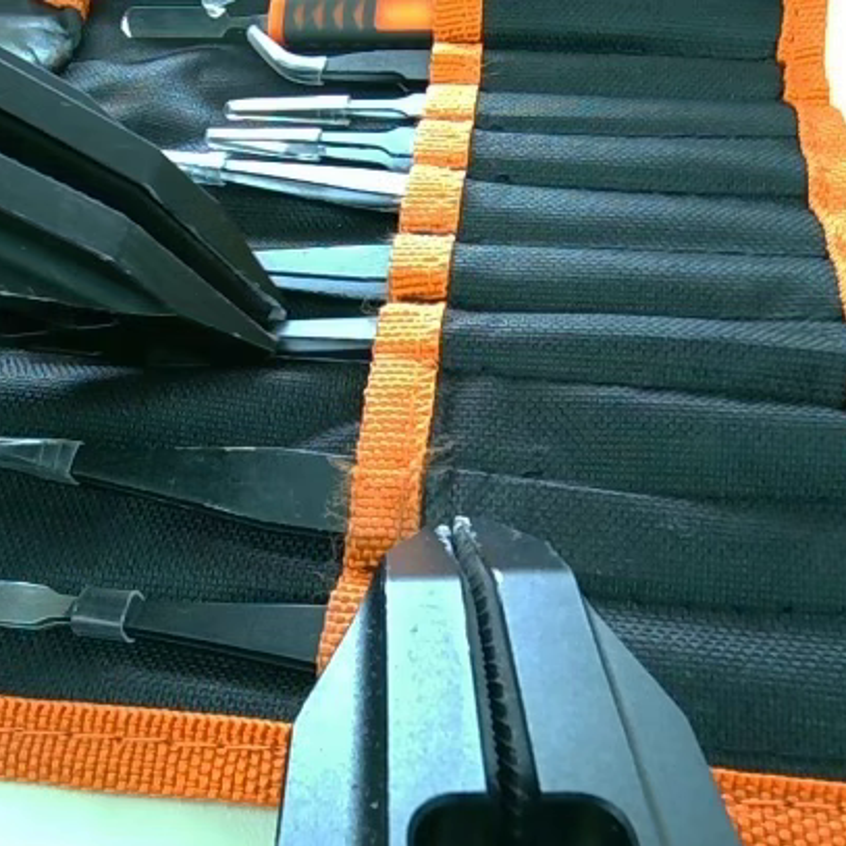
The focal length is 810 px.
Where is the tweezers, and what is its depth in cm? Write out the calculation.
Pixel: (387, 146)
Endpoints: (221, 149), (412, 149)
Size in pixels = 412 - 221 = 191 px
Actual size ~ 3.4 cm
Depth = focal length * actual size / size in pixels = 810 * 3.4 / 191 = 14.4 cm
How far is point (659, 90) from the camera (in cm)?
14.9
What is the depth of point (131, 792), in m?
0.098
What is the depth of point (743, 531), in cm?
10.9
